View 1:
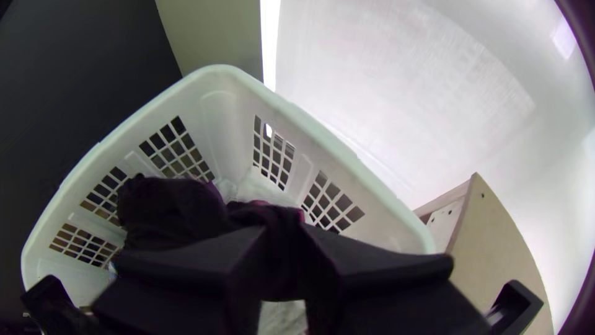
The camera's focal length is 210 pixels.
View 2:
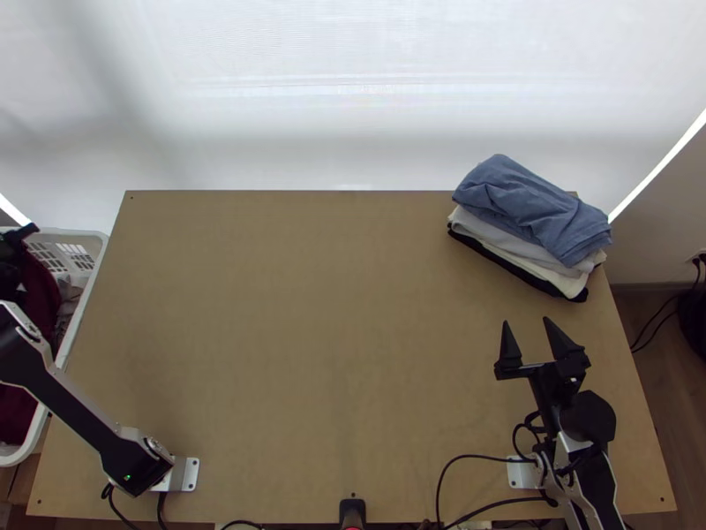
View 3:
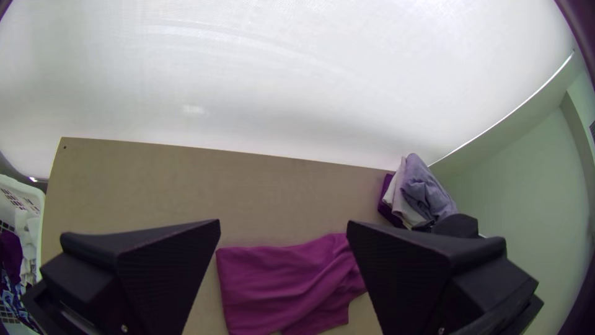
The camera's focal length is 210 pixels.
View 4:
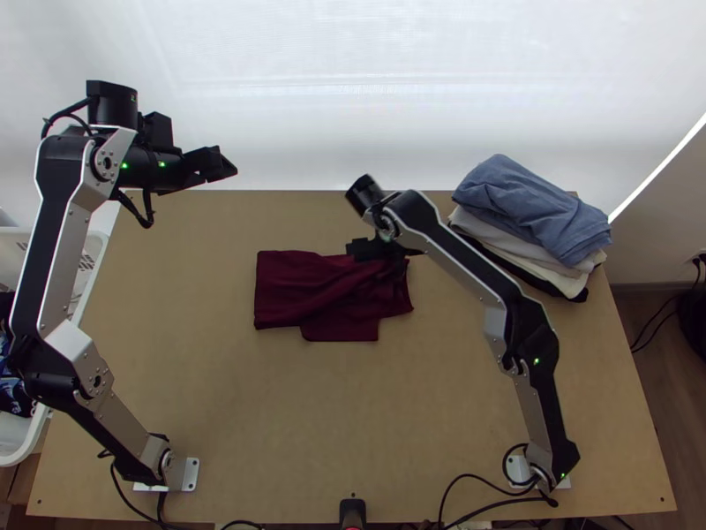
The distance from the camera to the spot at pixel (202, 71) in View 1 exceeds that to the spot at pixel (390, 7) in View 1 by 9.8 cm.
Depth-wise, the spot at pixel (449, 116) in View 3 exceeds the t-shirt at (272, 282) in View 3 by 22.6 cm.
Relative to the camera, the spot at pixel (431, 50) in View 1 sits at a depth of 19.2 cm.
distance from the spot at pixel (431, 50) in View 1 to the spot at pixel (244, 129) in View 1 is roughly 30.8 cm
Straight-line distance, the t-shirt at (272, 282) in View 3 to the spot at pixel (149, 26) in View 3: 46.5 cm.
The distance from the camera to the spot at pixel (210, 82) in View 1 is 29.1 cm.
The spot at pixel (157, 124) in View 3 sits 40.8 cm from the camera.
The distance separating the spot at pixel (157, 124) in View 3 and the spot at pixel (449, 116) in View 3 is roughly 88.3 cm.
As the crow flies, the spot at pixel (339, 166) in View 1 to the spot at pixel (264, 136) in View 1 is 13.3 cm.
